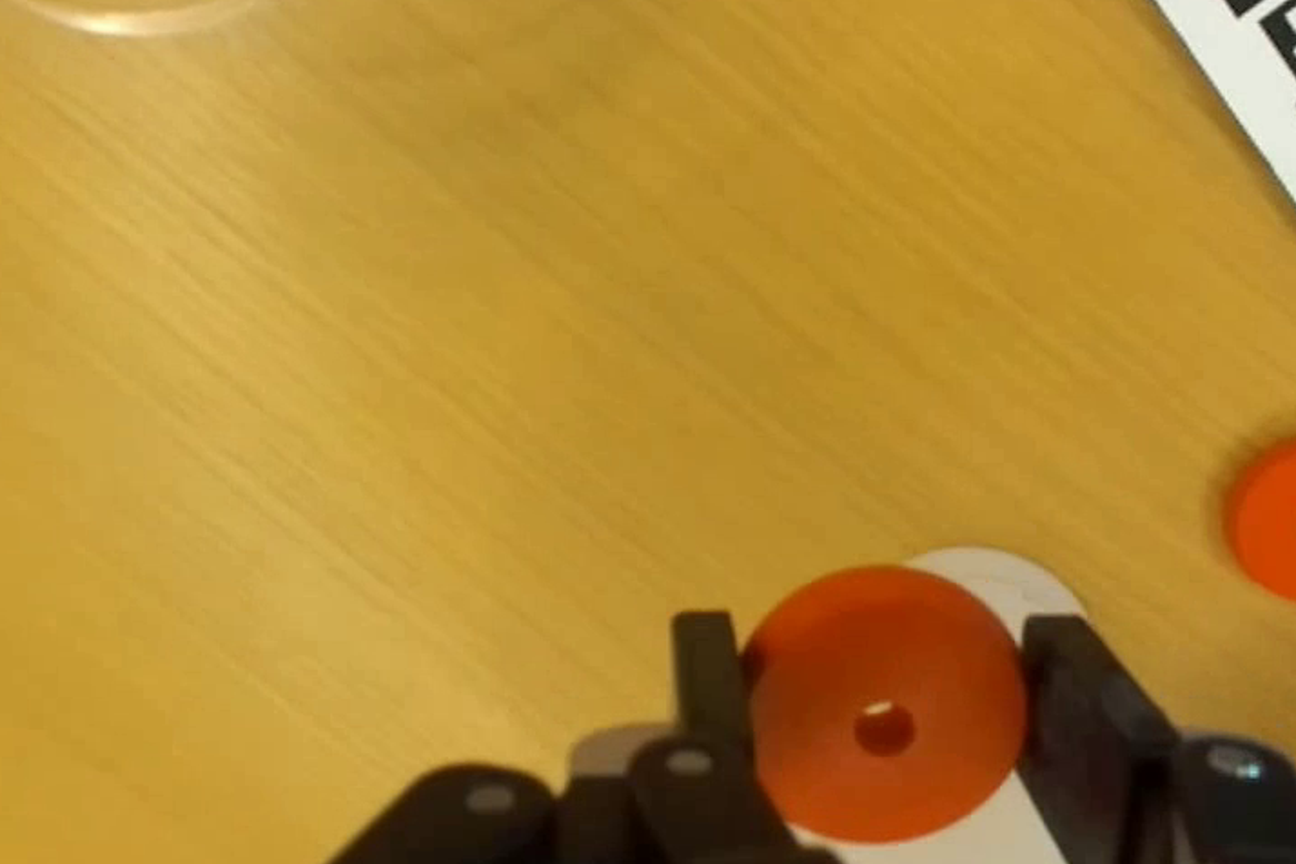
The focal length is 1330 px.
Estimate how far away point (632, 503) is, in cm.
33.0
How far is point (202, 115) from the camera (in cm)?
31.9
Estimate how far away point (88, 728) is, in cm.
39.7
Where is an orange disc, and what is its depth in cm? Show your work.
Position in the image: (883, 670)
Endpoints: (870, 567), (904, 839)
Apparent size = sqrt((904 - 870)**2 + (839 - 567)**2) = 274 px
True size ~ 3.4 cm
Distance = focal length * true size / apparent size = 1330 * 3.4 / 274 = 16.5 cm
